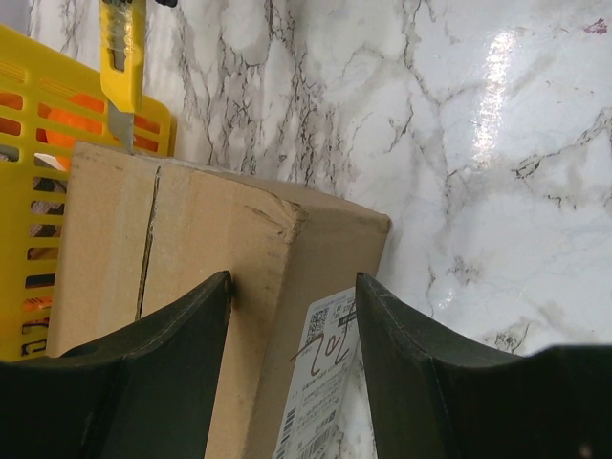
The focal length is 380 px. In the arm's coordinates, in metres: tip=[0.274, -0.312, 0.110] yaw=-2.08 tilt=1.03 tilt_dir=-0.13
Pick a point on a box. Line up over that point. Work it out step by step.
Box: at (154, 225)
Going straight down, the gripper lands at: (292, 281)
Offset right in the picture ≈ -0.068 m
Offset up in the picture ≈ 0.024 m
Picture right, in the arm's axes = (cos(yaw), sin(yaw)) = (cos(-2.08), sin(-2.08)) = (-0.487, -0.873)
Picture up, in the arm's axes = (-sin(yaw), cos(yaw)) = (0.873, -0.487)
Move = offset right × picture right + offset up × picture up = -0.068 × (-0.487, -0.873) + 0.024 × (0.873, -0.487) = (0.054, 0.048) m
Target = tip + move = (0.274, -0.312) + (0.054, 0.048) = (0.328, -0.264) m
Length of the move = √(0.054² + 0.048²) = 0.072 m
Lined up before the move (within 0.02 m)? 0.072 ≥ 0.02, so no
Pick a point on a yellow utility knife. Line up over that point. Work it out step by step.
Yellow utility knife: at (121, 16)
Going straight down, the gripper lands at: (292, 281)
Offset right in the picture ≈ -0.063 m
Offset up in the picture ≈ 0.111 m
Picture right, in the arm's axes = (cos(yaw), sin(yaw)) = (cos(-2.08), sin(-2.08)) = (-0.487, -0.873)
Picture up, in the arm's axes = (-sin(yaw), cos(yaw)) = (0.873, -0.487)
Move = offset right × picture right + offset up × picture up = -0.063 × (-0.487, -0.873) + 0.111 × (0.873, -0.487) = (0.128, 0.001) m
Target = tip + move = (0.274, -0.312) + (0.128, 0.001) = (0.402, -0.311) m
Length of the move = √(0.128² + 0.001²) = 0.128 m
Lined up before the move (within 0.02 m)? 0.128 ≥ 0.02, so no
